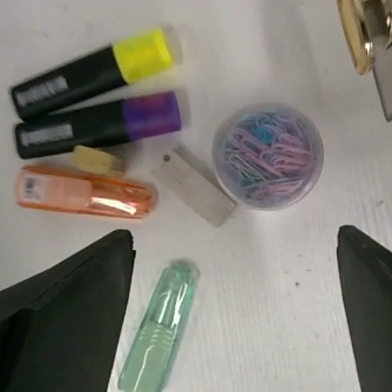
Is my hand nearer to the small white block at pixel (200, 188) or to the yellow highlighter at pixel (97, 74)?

small white block

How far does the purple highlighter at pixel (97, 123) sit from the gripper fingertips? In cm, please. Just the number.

17.0

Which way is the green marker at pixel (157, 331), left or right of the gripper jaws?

left

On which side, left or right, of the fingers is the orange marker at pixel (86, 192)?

left

